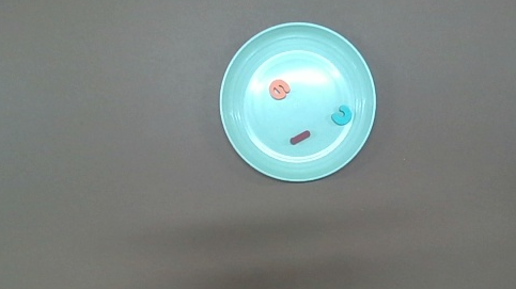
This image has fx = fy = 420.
<question>Depth of the green plate from the viewer? A rough figure will do.</question>
<answer>0.55 m.</answer>
<question>Tell me if the green plate would slide into a 0.09 m opening without touching the sides.</question>
<answer>Nope.</answer>
